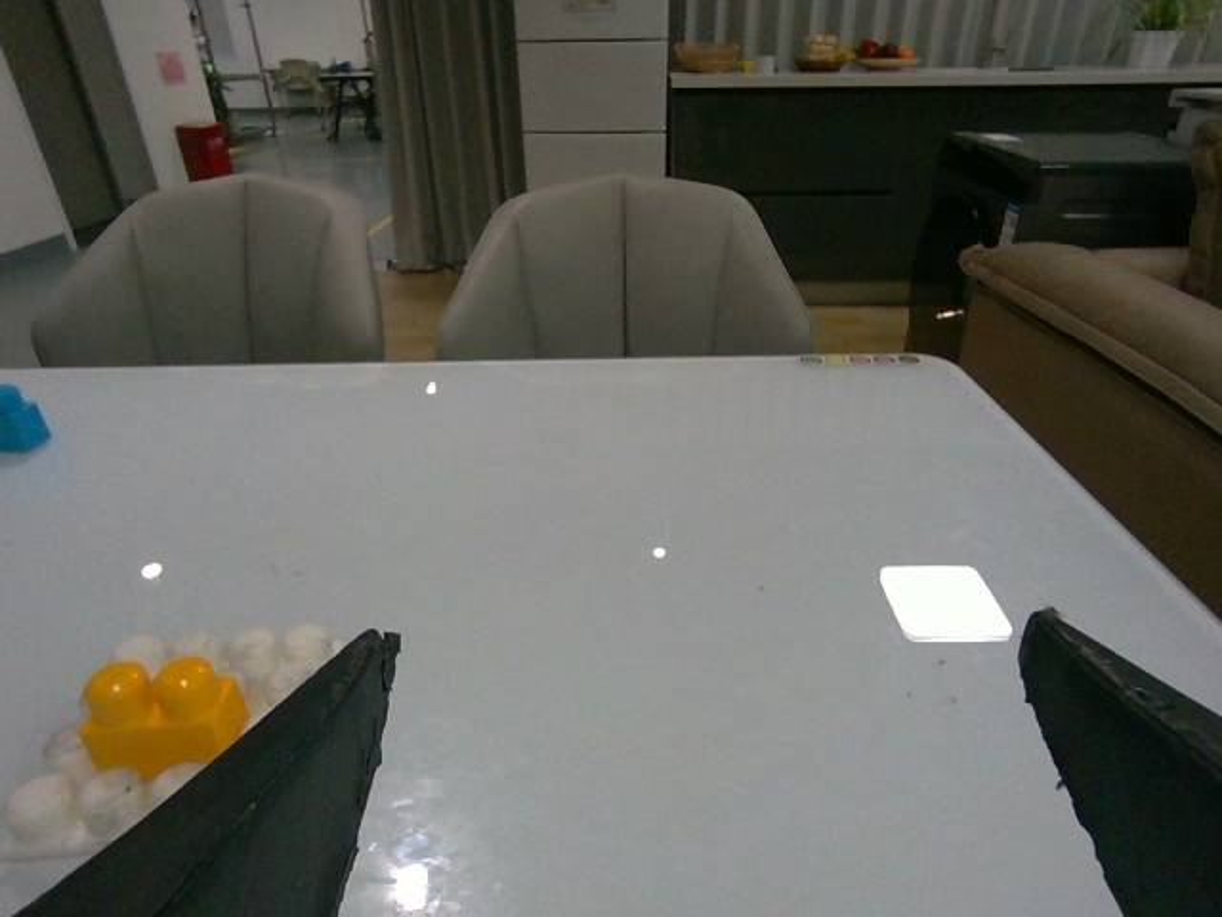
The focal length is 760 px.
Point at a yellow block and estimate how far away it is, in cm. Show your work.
Location: (167, 721)
Endpoints: (160, 673), (167, 766)
Apparent size = √((167 − 160)² + (766 − 673)²) = 93 px
Actual size ≈ 4.5 cm
Depth = focal length × actual size ÷ apparent size = 760 × 4.5 ÷ 93 = 36.8 cm
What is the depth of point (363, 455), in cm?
71.4
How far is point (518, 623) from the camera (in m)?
0.503
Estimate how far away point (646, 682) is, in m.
0.455
